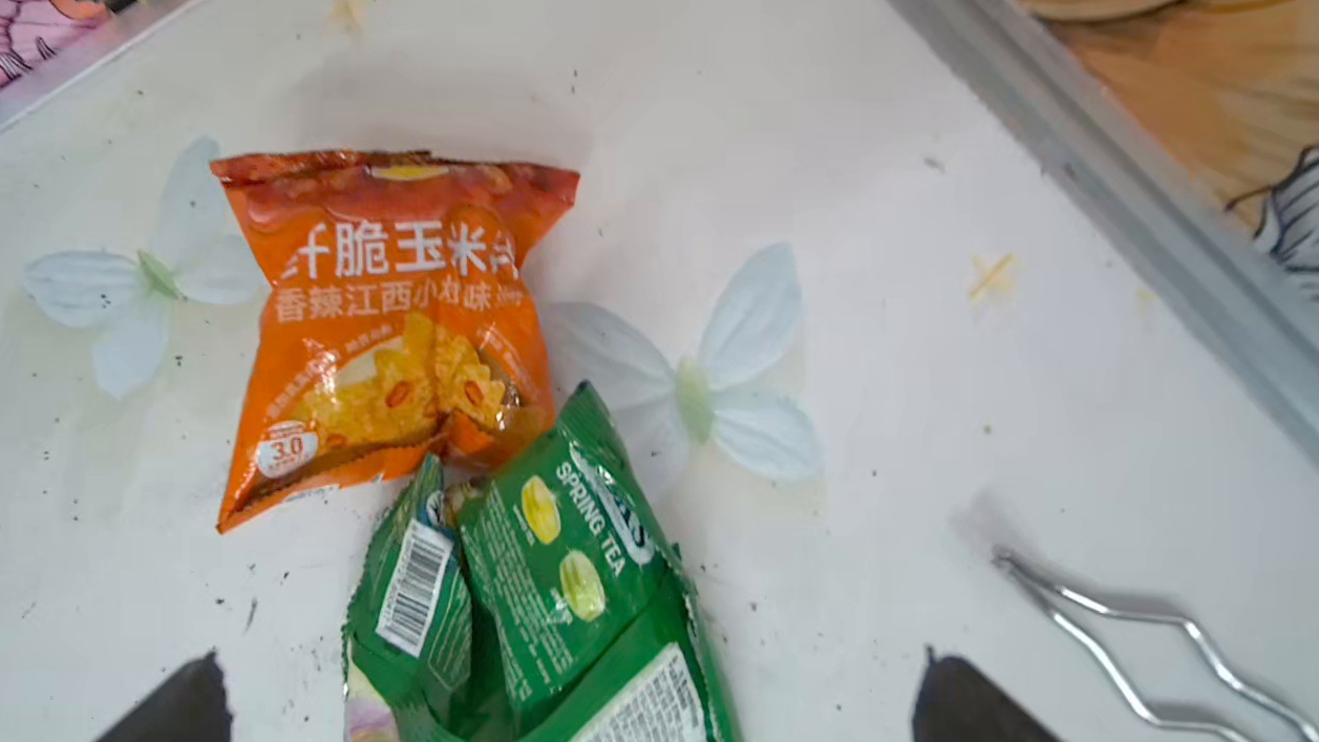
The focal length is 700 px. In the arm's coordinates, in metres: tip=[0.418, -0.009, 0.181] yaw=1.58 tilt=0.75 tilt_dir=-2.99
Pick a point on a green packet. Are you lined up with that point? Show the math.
Green packet: at (532, 672)
Where the gripper would land if lowered vertically: (618, 597)
Error right in the image ≈ -0.024 m
Error up in the image ≈ -0.017 m
Image right, in the arm's axes = (cos(yaw), sin(yaw)) = (cos(1.58), sin(1.58)) = (-0.009, 1.000)
Image up, in the arm's axes = (-sin(yaw), cos(yaw)) = (-1.000, -0.009)
Move = error right * image right + error up * image up = -0.024 * (-0.009, 1.000) + (-0.017) * (-1.000, -0.009) = (0.017, -0.024) m
New position = tip + move = (0.418, -0.009) + (0.017, -0.024) = (0.435, -0.033) m
Distance to move = sqrt(0.017^2 + (-0.024)^2) = 0.029 m
Lined up (within 0.02 m)? 0.029 >= 0.02, so no
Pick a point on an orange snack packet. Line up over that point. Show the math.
Orange snack packet: at (399, 353)
Where the gripper would land if lowered vertically: (618, 597)
Error right in the image ≈ -0.073 m
Error up in the image ≈ 0.071 m
Image right, in the arm's axes = (cos(yaw), sin(yaw)) = (cos(1.58), sin(1.58)) = (-0.009, 1.000)
Image up, in the arm's axes = (-sin(yaw), cos(yaw)) = (-1.000, -0.009)
Move = error right * image right + error up * image up = -0.073 * (-0.009, 1.000) + 0.071 * (-1.000, -0.009) = (-0.070, -0.074) m
New position = tip + move = (0.418, -0.009) + (-0.070, -0.074) = (0.348, -0.083) m
Distance to move = sqrt((-0.070)^2 + (-0.074)^2) = 0.102 m
Lined up to begin with (within 0.02 m)? 0.102 >= 0.02, so no
